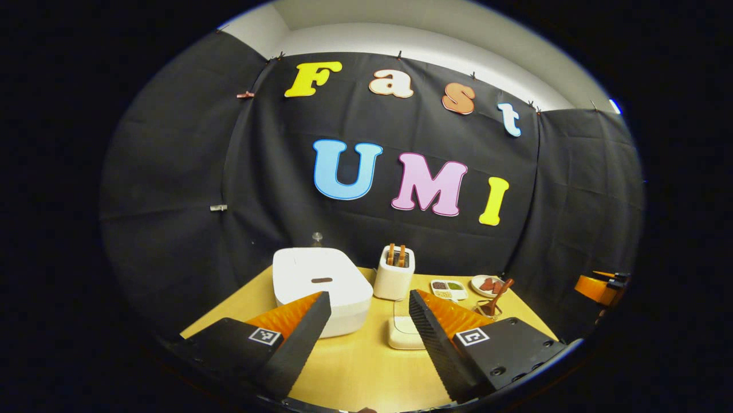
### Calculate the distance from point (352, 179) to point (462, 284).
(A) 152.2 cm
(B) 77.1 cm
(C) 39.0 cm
(B)

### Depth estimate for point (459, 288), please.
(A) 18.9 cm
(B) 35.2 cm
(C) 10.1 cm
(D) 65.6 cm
(D)

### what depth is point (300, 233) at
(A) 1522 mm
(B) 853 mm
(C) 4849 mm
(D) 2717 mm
(B)

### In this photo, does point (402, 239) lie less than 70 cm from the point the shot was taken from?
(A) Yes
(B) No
(B)

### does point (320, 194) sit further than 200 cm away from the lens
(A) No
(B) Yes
(A)

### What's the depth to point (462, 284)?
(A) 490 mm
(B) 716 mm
(B)

